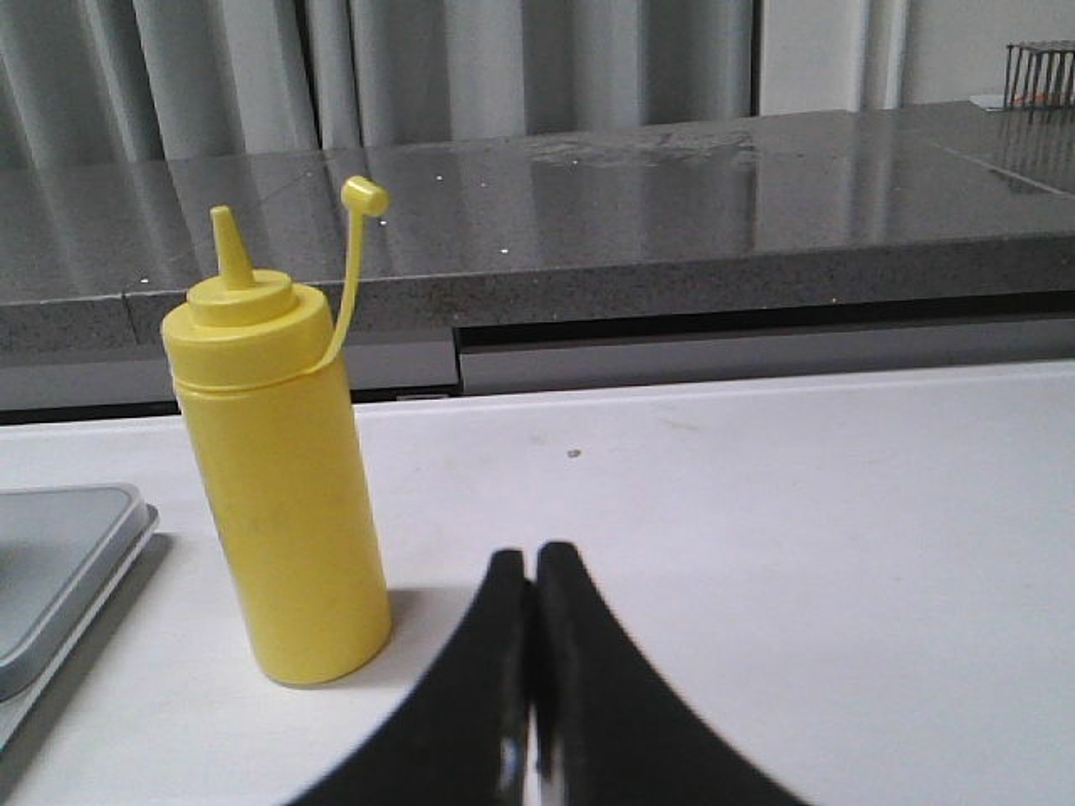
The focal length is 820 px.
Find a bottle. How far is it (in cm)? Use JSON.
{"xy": [252, 343], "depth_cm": 29.2}
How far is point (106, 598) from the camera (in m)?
0.40
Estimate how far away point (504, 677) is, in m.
0.08
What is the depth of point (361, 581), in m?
0.35
